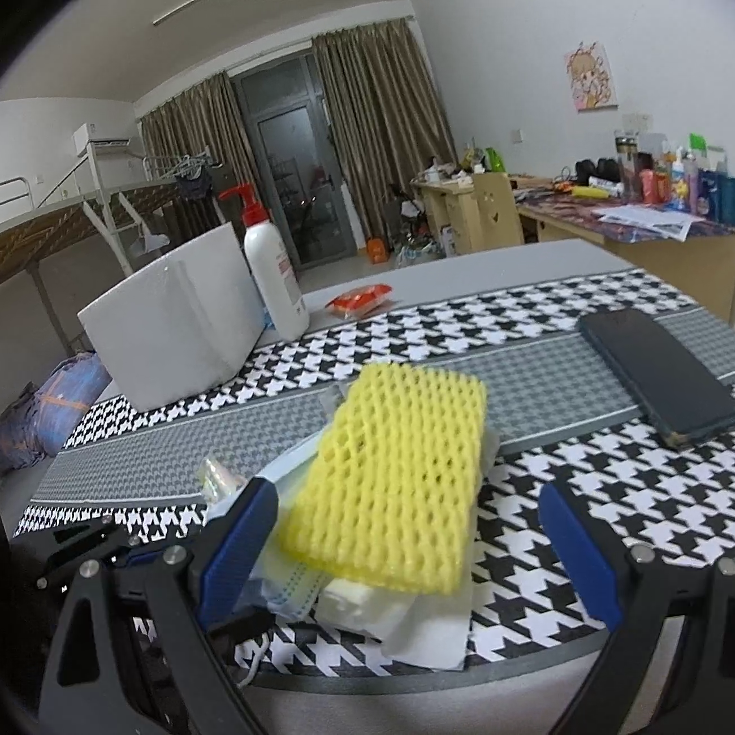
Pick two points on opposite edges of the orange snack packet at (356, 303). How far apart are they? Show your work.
True span ≈ 8.3 cm
Opposite edges: (332, 313), (392, 289)
Span in pixels = √((392 − 332)² + (313 − 289)²) = 65 px
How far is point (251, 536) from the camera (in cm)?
8.8
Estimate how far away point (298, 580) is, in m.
0.11
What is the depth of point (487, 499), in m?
0.18
